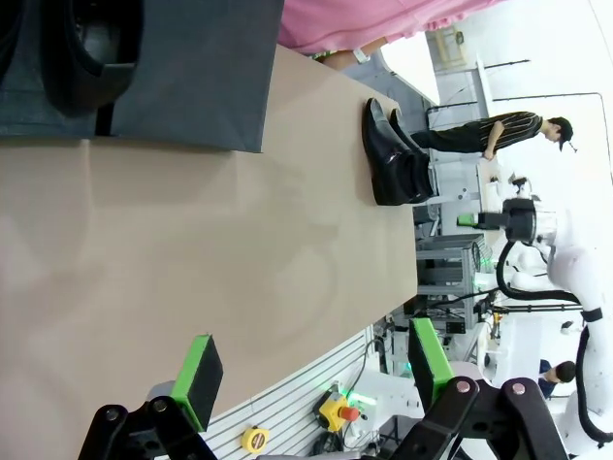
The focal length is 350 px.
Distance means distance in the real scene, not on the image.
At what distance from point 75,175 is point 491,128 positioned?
10.301 ft

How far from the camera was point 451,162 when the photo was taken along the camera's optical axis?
3.604m

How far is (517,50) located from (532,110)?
2.310 feet

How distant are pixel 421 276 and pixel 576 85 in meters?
2.653

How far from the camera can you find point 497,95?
129.30 inches

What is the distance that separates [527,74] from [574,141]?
34.62 inches

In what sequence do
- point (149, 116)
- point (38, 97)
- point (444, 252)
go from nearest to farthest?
point (38, 97)
point (149, 116)
point (444, 252)

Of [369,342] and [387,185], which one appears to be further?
[369,342]

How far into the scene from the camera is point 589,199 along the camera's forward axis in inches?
107.41

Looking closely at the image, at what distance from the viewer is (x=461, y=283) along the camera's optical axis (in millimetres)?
2410

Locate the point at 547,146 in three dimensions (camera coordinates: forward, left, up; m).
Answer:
(2.972, -2.473, 0.873)

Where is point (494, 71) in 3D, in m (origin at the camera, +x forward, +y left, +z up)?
(3.259, -2.072, 1.764)

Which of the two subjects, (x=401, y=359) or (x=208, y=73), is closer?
(x=208, y=73)

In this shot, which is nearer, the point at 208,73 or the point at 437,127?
the point at 208,73

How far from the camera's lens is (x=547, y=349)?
255.5 centimetres

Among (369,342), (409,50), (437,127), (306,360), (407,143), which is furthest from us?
(437,127)

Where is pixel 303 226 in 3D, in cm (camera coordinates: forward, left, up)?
(62.9, 0.6, 0.6)

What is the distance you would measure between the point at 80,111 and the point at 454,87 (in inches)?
169.16

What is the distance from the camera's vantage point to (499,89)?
10.692ft

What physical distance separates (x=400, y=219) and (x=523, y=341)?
7.231ft

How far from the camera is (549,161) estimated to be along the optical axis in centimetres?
296.9

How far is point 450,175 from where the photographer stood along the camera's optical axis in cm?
362.1

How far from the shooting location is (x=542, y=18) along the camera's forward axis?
276.9 centimetres
